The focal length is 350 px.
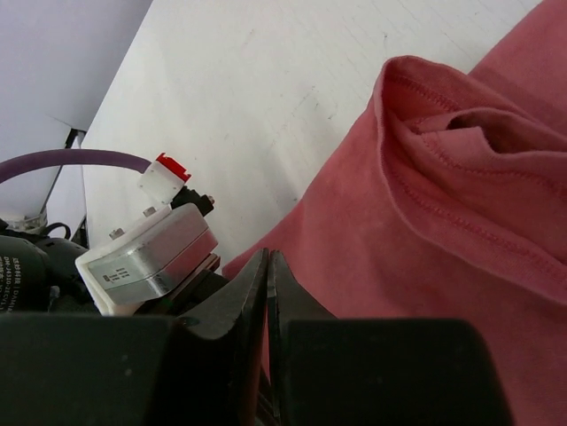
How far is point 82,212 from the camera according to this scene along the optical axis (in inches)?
22.95

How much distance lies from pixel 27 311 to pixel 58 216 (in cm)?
60.5

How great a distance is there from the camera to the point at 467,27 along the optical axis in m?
0.18

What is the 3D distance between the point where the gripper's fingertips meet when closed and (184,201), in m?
0.05

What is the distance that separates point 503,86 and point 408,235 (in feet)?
0.26

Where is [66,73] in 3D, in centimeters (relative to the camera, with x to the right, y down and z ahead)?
(-36.6, -24.4, 57.8)

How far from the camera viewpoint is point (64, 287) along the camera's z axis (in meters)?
0.21

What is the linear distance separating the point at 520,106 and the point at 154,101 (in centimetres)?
41.0

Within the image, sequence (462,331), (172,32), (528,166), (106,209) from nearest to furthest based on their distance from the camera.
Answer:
(462,331) < (528,166) < (172,32) < (106,209)

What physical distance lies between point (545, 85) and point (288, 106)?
16.6 centimetres

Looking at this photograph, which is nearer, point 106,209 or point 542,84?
point 542,84

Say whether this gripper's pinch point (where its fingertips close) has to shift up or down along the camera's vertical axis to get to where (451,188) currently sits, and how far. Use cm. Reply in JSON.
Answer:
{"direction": "up", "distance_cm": 3.0}

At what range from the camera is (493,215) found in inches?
5.70

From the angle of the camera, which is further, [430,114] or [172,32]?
[172,32]

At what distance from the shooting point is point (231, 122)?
0.32 meters

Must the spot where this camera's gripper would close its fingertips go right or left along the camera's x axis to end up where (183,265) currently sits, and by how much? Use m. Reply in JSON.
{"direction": "left", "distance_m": 0.037}

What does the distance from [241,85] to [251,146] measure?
2.57 inches

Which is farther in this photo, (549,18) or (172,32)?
(172,32)

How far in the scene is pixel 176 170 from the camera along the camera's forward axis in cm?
15.8

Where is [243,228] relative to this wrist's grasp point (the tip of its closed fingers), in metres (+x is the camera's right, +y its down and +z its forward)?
(-0.027, -0.008, 0.139)

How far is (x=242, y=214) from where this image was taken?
0.956 feet

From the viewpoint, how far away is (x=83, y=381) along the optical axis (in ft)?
0.10

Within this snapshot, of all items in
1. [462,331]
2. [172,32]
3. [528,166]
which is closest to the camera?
[462,331]

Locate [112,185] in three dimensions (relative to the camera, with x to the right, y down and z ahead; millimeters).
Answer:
(-255, -49, 511)

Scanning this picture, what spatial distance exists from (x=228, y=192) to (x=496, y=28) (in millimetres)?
220

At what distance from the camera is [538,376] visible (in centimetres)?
13.5

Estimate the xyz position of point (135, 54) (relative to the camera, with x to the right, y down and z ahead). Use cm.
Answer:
(-22.3, -24.5, 51.5)
